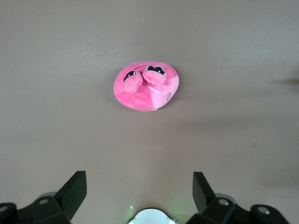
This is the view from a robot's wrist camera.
[request] Teleop here, how wide is the pink toy @ [146, 86] so I can set the jaws? [mm] Number only.
[reply] 187
